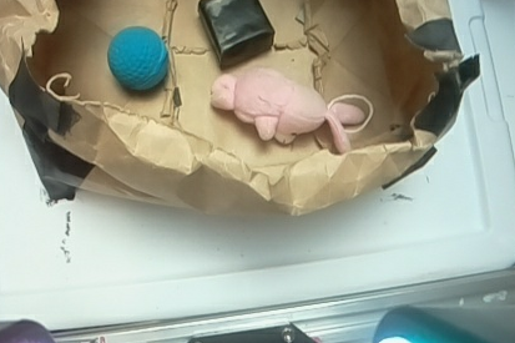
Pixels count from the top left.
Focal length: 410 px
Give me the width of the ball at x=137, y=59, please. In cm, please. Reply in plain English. The breadth of the ball at x=137, y=59 is about 4.2 cm.
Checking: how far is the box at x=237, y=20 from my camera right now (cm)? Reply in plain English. Relative to the camera, the box at x=237, y=20 sits at a depth of 29.2 cm.
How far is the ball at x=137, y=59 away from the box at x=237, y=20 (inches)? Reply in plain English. The segment joining the ball at x=137, y=59 and the box at x=237, y=20 has a length of 3.0 in.
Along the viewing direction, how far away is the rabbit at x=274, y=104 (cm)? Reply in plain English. The rabbit at x=274, y=104 appears at a camera distance of 28.7 cm.
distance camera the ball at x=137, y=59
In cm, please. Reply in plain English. The distance between the lens and the ball at x=137, y=59 is 28.2 cm.
